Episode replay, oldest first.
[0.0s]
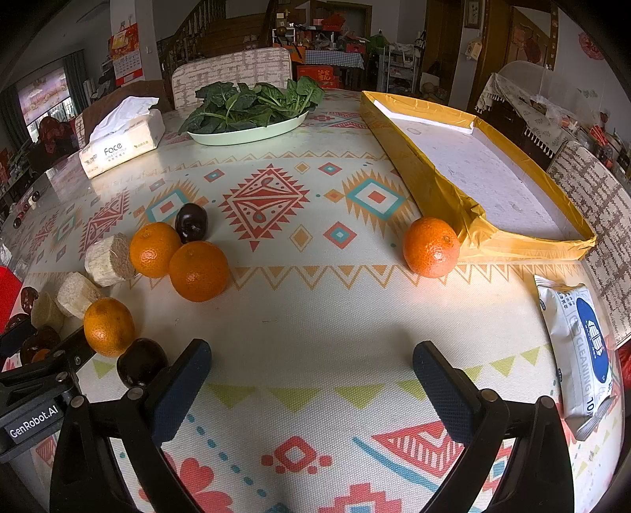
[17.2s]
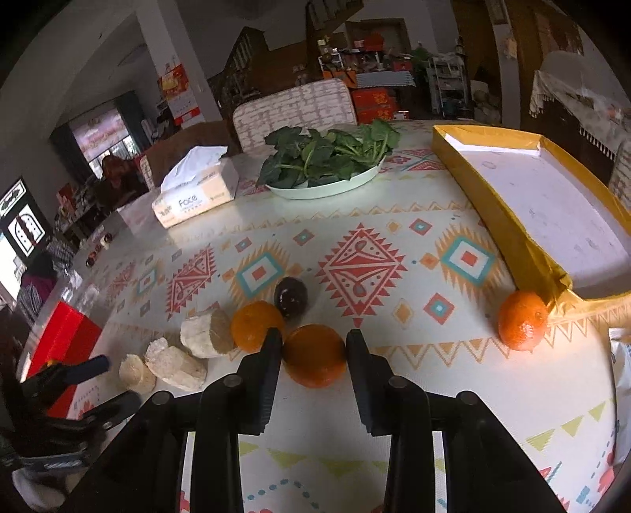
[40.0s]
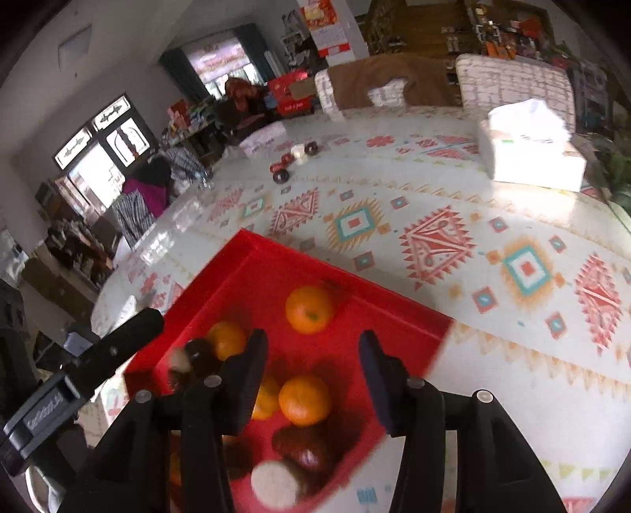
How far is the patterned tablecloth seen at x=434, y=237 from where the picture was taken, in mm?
206 millimetres.
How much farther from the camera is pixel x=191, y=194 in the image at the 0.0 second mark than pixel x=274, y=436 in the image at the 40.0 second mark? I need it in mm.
68 millimetres.
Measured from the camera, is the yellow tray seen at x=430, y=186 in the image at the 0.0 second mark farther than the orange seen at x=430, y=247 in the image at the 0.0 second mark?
Yes.
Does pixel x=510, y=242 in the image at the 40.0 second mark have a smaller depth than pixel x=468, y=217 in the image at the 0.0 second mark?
No.
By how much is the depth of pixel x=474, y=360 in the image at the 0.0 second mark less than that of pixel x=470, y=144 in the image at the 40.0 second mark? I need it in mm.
167 millimetres.
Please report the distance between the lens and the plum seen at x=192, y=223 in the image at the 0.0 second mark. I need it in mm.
144 millimetres.
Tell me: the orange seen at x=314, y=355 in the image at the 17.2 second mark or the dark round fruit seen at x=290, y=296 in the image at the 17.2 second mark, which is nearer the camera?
The orange.
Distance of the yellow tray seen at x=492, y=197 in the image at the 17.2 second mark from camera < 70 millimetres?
No.
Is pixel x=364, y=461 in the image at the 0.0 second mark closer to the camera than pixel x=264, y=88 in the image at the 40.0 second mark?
Yes.
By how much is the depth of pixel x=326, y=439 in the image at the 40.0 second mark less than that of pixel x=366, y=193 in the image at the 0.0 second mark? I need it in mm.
65 millimetres.
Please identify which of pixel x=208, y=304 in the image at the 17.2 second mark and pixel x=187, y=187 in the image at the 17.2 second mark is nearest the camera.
Pixel x=208, y=304 in the image at the 17.2 second mark.
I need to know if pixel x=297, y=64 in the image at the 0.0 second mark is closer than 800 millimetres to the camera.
No.
